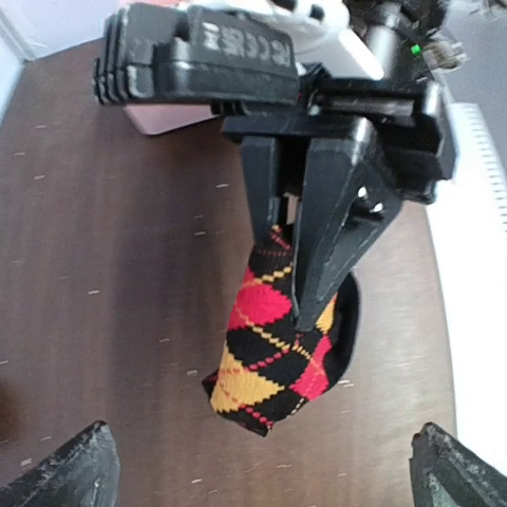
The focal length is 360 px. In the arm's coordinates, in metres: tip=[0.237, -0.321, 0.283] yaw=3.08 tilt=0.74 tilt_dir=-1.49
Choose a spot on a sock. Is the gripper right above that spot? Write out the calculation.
Sock: at (278, 349)
Spot straight below the gripper: (280, 423)
Gap right in the picture ≈ 0.000 m
Gap up in the picture ≈ 0.032 m
Picture right, in the arm's axes = (cos(yaw), sin(yaw)) = (cos(3.08), sin(3.08)) = (-0.998, 0.062)
Picture up, in the arm's axes = (-sin(yaw), cos(yaw)) = (-0.062, -0.998)
Move = gap right × picture right + gap up × picture up = 0.000 × (-0.998, 0.062) + 0.032 × (-0.062, -0.998) = (-0.002, -0.032) m
Target = tip + move = (0.237, -0.321) + (-0.002, -0.032) = (0.235, -0.353) m
Length of the move = √((-0.002)² + (-0.032)²) = 0.032 m
Lined up (within 0.02 m)? 0.032 ≥ 0.02, so no
